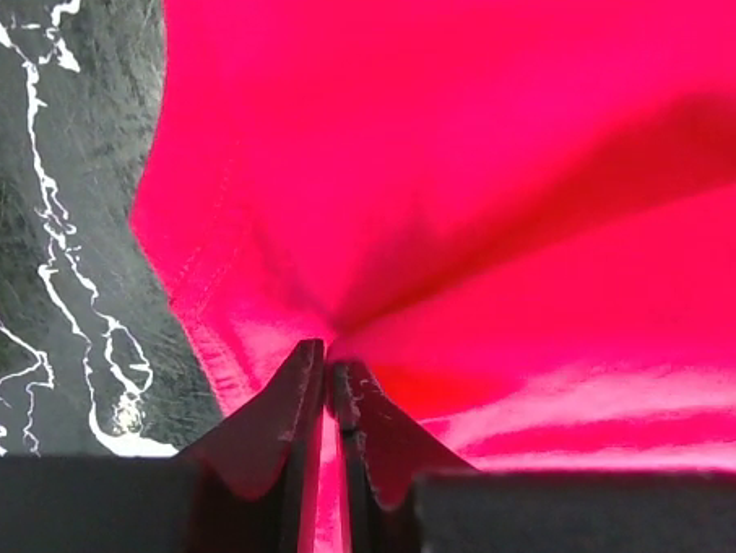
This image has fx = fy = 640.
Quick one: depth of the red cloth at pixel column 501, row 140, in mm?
141
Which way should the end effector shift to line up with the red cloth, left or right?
right
